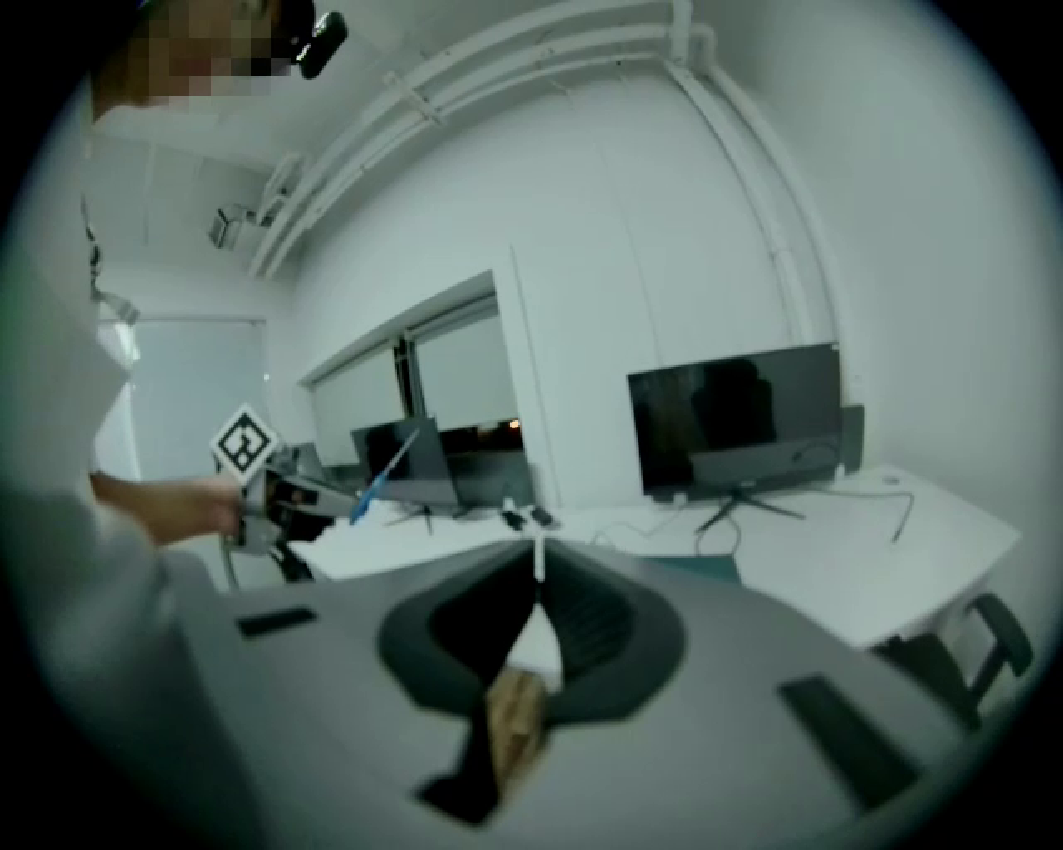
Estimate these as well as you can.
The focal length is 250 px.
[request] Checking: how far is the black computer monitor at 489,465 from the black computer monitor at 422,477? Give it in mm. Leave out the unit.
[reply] 270
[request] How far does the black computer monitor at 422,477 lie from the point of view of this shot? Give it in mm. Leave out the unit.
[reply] 925
